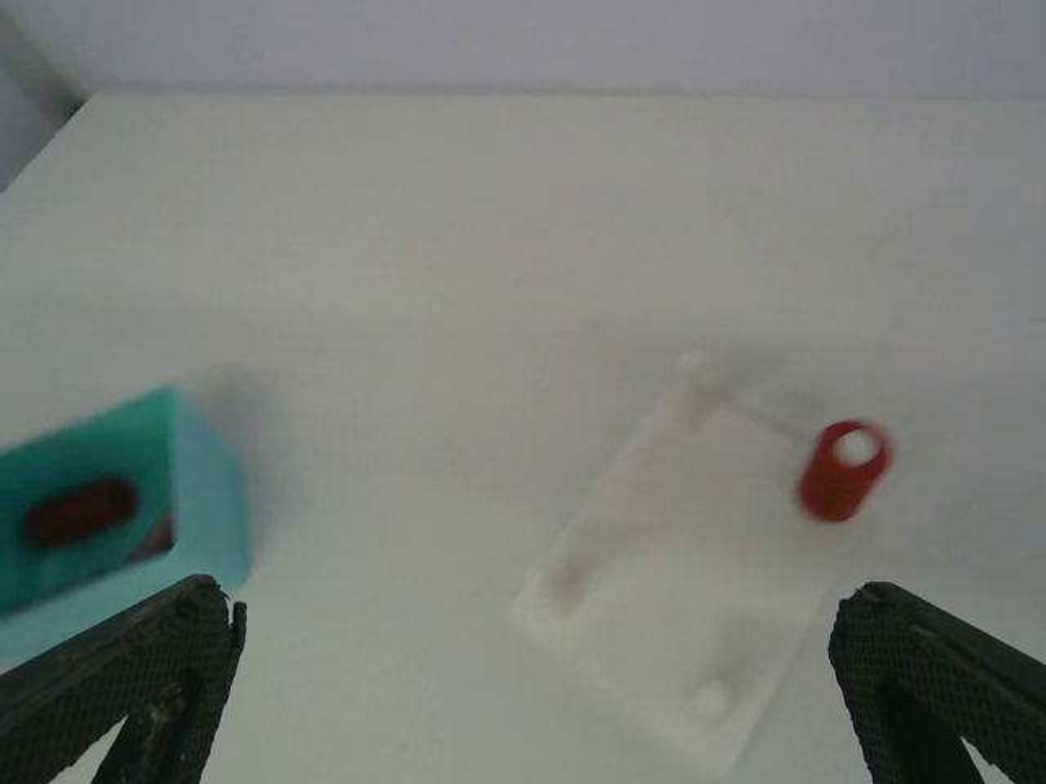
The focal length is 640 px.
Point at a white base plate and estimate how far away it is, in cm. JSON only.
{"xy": [683, 583], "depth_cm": 31.4}
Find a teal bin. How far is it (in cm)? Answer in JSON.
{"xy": [154, 441], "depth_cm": 39.4}
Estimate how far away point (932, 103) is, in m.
0.459
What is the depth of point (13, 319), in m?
0.519
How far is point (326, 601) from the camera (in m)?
0.346
